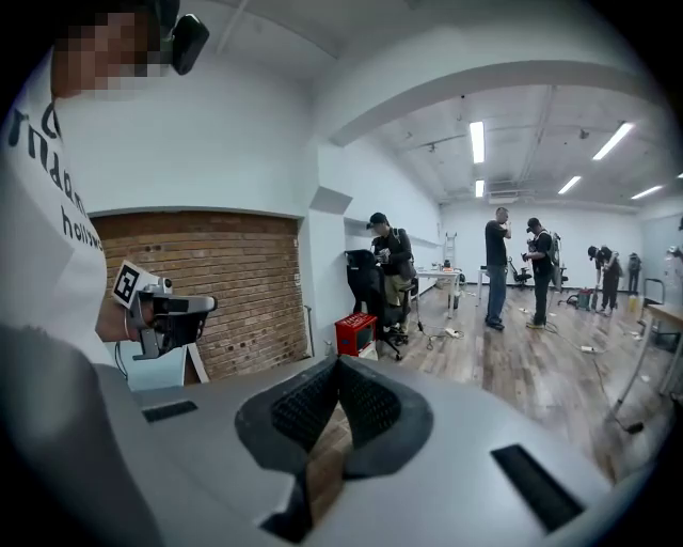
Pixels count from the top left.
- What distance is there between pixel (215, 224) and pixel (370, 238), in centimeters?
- 185.4 centimeters
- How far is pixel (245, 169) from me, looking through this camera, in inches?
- 36.4 inches
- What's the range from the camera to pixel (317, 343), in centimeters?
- 141.4 centimeters
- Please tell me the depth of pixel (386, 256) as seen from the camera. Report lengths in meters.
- 1.580 meters
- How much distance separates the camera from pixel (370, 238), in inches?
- 87.8 inches
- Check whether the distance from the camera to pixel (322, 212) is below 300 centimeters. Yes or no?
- Yes
